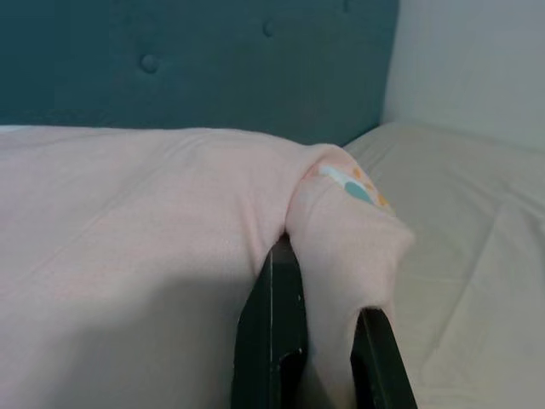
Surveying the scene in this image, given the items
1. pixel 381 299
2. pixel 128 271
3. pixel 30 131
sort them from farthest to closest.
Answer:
pixel 30 131 > pixel 128 271 > pixel 381 299

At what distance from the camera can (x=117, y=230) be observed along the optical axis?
9.7 cm

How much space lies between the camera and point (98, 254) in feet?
0.298

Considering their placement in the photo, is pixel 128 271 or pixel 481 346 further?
pixel 481 346

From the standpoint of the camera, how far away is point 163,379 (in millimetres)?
74

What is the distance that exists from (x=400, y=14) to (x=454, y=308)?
693 mm

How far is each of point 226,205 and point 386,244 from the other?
0.158 ft

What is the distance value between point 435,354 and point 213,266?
0.460m

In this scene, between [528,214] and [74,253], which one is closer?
[74,253]

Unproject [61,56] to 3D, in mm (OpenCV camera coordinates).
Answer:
(-212, -148, 354)

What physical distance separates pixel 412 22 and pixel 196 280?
93.9 cm

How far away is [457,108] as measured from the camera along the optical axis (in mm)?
855

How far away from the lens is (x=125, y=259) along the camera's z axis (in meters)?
0.091

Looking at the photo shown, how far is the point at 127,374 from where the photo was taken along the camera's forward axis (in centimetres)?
7.4

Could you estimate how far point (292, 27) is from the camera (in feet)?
1.858

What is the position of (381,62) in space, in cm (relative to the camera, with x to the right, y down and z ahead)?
(28.1, -34.3, 85.0)

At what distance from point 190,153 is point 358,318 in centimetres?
8.1

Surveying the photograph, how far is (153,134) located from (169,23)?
353 mm

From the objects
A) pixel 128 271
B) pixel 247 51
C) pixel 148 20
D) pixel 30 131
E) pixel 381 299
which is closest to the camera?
pixel 381 299

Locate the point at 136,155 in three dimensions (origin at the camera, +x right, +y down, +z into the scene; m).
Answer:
(-0.047, -0.016, 0.122)

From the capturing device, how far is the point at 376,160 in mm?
813

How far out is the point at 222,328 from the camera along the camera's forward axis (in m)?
0.081

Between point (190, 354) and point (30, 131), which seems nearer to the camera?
point (190, 354)
